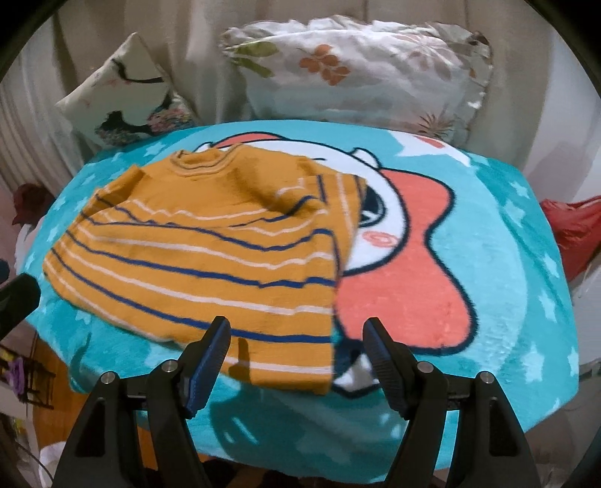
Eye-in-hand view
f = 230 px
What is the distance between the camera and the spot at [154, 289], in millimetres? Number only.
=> 170
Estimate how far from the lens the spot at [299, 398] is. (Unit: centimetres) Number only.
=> 15.5
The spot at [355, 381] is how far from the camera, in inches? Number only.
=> 6.3
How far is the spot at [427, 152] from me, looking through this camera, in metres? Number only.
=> 0.315
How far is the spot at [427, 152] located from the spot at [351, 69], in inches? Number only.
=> 7.4
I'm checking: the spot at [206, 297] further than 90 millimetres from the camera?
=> yes
